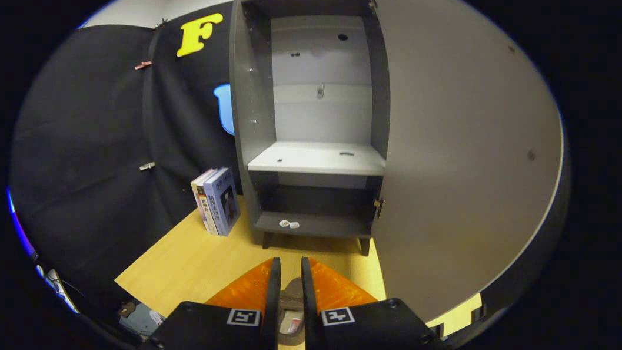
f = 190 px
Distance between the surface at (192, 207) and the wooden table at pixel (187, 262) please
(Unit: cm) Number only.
58.6
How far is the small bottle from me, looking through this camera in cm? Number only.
Not in the image.
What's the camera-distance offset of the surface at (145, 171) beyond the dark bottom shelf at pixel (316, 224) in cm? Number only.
21.4
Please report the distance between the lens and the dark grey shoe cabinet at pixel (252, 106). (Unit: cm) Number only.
44.9
